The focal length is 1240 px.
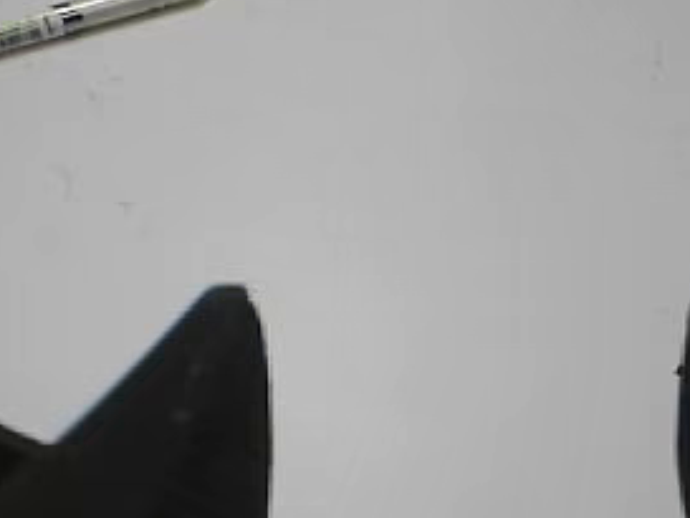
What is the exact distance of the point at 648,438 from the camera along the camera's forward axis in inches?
14.05

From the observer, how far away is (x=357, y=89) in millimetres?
432

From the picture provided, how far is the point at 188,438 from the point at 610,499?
0.28m

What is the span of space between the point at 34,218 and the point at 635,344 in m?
0.19

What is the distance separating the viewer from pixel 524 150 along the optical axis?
0.41 m

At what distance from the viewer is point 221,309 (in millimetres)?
113

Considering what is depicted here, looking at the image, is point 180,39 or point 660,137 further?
point 180,39

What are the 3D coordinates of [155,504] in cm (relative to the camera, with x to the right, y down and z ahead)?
(-1.2, 1.6, 8.6)

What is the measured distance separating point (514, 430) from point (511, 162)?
9.5 centimetres

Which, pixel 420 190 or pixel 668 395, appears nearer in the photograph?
pixel 668 395

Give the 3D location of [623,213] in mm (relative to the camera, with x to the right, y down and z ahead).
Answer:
(90, -14, 398)

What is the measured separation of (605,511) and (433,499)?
0.156 feet

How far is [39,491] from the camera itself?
0.09 meters

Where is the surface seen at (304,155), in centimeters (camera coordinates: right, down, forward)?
(-1.4, -3.5, 41.8)

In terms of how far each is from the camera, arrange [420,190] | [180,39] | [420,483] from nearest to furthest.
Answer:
[420,483]
[420,190]
[180,39]

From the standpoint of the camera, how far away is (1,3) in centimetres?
46.2

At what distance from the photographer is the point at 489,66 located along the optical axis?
43.4 centimetres

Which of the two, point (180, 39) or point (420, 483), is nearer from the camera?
point (420, 483)

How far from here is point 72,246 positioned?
40.5 centimetres

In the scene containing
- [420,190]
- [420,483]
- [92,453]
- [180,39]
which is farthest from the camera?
[180,39]

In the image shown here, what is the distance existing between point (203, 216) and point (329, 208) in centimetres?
4.0

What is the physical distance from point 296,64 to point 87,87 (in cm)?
7.2

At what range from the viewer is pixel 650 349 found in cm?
37.2
